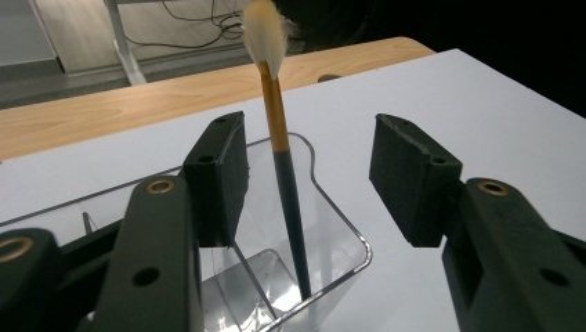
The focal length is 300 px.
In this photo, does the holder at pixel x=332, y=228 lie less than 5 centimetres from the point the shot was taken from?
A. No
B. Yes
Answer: A
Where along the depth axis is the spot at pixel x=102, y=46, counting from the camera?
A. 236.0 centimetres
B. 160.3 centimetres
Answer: B
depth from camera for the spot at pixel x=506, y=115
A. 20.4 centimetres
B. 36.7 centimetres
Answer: B
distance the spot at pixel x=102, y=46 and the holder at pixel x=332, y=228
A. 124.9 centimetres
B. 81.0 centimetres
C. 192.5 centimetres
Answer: C
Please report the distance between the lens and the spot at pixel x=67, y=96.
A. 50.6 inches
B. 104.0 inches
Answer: A
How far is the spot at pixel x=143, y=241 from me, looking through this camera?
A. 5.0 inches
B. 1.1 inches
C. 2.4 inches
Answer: C
